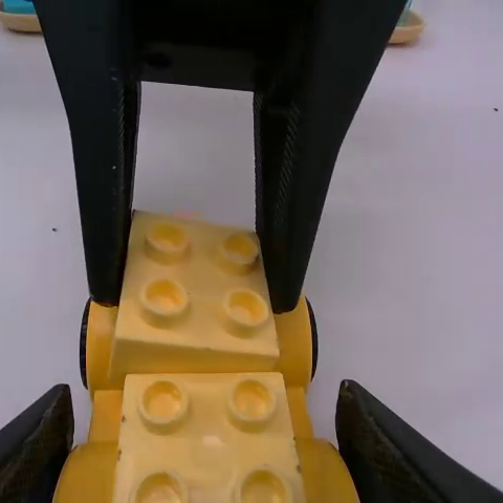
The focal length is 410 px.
Compared with the fingertips, the pale yellow studded block located at x=195, y=313 sits off to the side by 0.3 centimeters to the left.
The z-distance from the camera to the pale yellow studded block located at x=195, y=313 is 8.7 centimeters.
